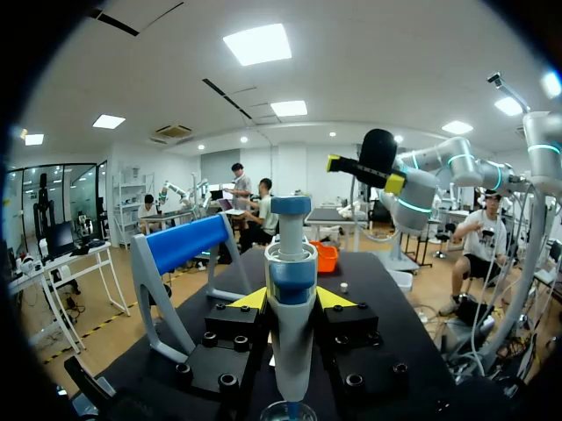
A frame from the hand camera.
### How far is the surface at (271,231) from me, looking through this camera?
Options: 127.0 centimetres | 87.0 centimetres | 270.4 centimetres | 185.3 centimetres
270.4 centimetres

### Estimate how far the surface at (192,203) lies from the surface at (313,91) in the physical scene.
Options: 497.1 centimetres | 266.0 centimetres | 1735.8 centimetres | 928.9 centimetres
266.0 centimetres

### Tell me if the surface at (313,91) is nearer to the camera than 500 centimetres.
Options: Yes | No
Yes

